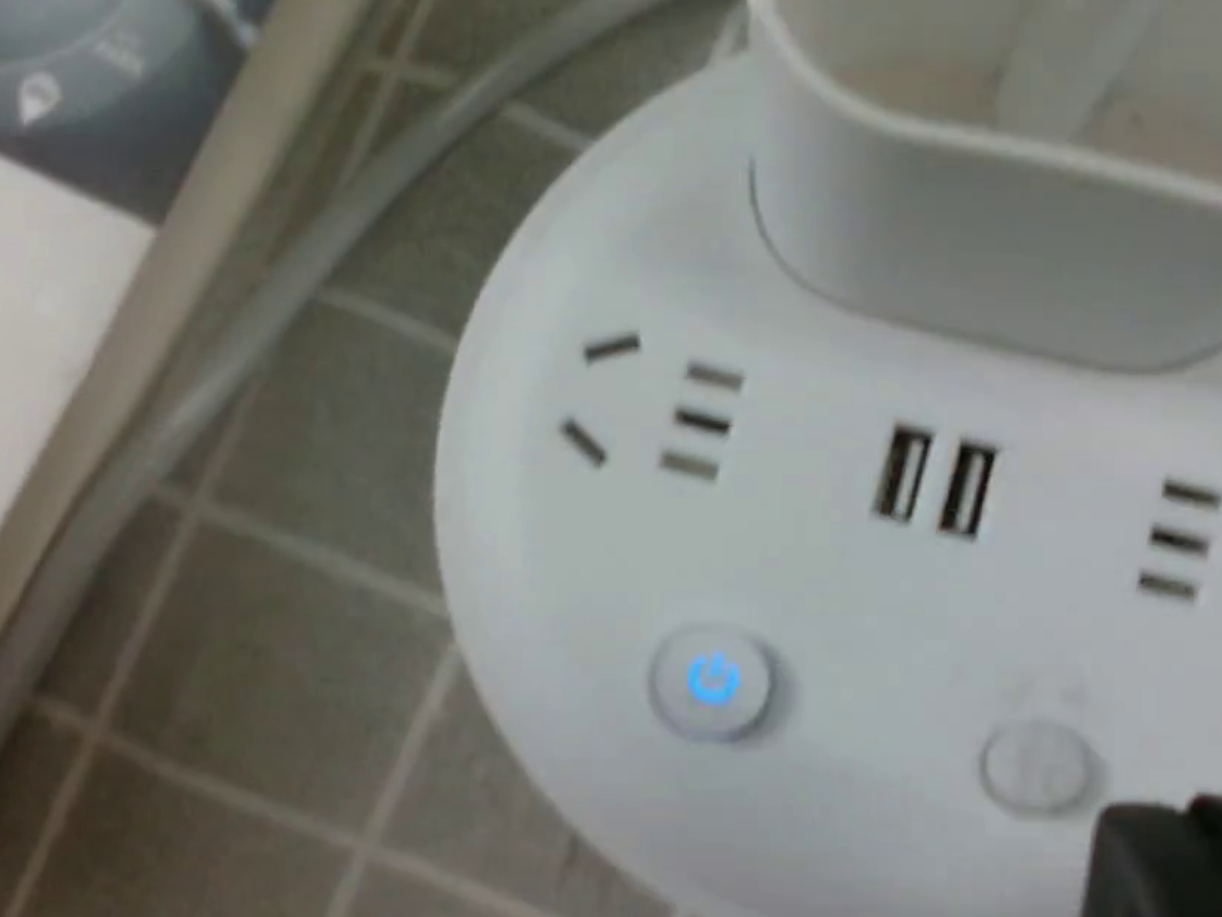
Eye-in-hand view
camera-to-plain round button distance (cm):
17.1
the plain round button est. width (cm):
1.4
